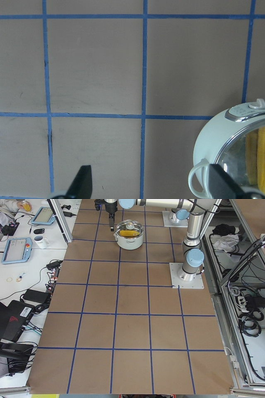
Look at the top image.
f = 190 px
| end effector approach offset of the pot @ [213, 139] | 8.2 inches |
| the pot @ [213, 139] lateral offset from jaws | 5.6 inches right |
